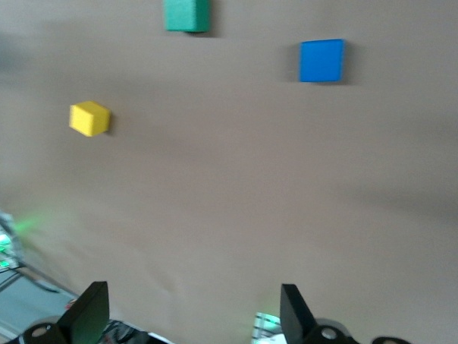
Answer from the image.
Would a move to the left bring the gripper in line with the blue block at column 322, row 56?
Nope
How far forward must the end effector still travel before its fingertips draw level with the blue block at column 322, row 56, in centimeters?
23 centimeters
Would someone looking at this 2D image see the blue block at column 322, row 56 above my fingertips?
Yep
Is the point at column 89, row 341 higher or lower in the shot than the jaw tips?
Lower
